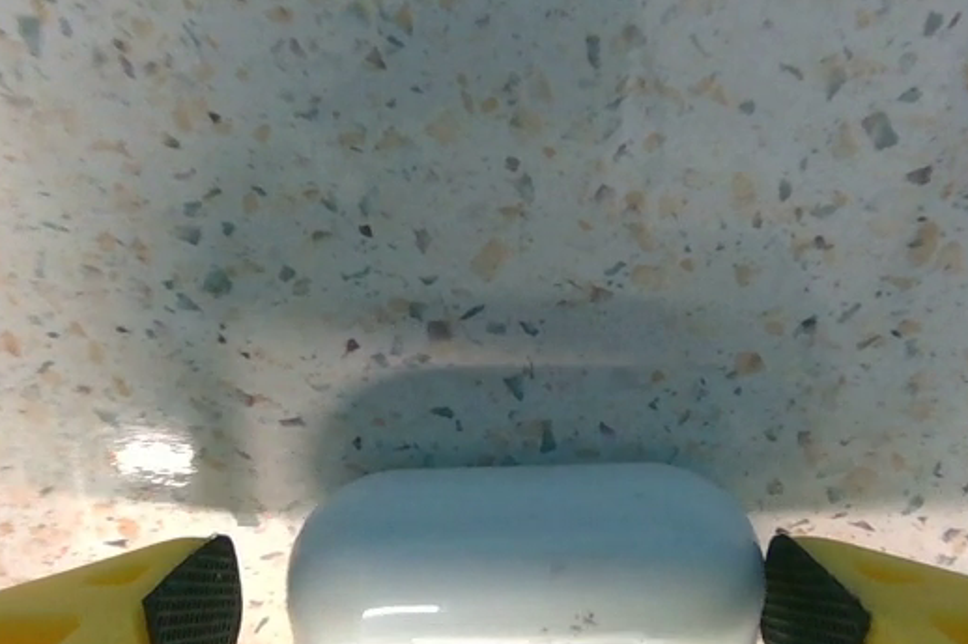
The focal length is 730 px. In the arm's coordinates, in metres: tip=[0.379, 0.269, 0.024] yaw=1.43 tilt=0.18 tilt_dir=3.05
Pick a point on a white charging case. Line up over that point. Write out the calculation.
White charging case: at (514, 603)
Spot straight below the gripper: (497, 573)
Offset right in the picture ≈ 0.002 m
Offset up in the picture ≈ 0.003 m
Picture right, in the arm's axes = (cos(yaw), sin(yaw)) = (cos(1.43), sin(1.43)) = (0.140, 0.990)
Picture up, in the arm's axes = (-sin(yaw), cos(yaw)) = (-0.990, 0.140)
Move = offset right * picture right + offset up * picture up = 0.002 * (0.140, 0.990) + 0.003 * (-0.990, 0.140) = (-0.003, 0.002) m
Target = tip + move = (0.379, 0.269) + (-0.003, 0.002) = (0.376, 0.271) m
Distance to move = sqrt((-0.003)^2 + 0.002^2) = 0.004 m
Lined up before moving (within 0.02 m)? 0.004 < 0.02, so yes
